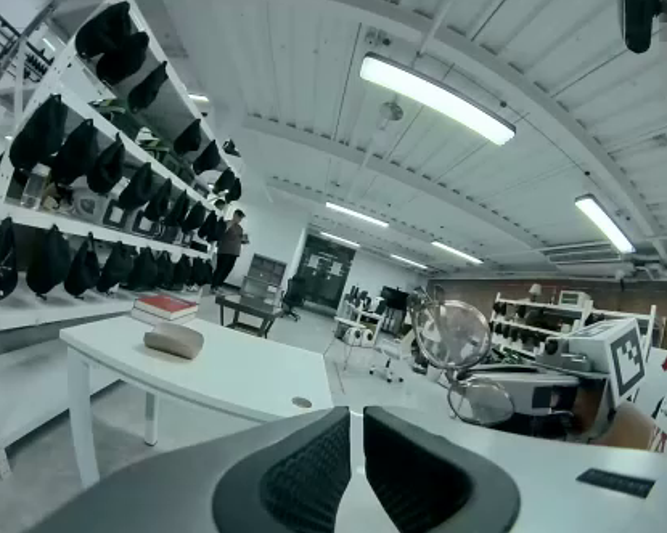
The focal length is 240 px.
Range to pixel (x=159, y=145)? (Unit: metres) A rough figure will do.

About 1.36m.

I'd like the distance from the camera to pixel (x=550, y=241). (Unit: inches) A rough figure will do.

Pixel (x=550, y=241) sits about 129in away.

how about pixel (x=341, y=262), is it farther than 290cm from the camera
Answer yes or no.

yes

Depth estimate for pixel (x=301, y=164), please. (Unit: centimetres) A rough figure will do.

Roughly 405cm from the viewpoint.

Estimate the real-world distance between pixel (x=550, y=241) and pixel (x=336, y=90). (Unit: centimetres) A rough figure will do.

I get 405cm.

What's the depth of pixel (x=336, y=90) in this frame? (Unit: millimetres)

2166mm, roughly.

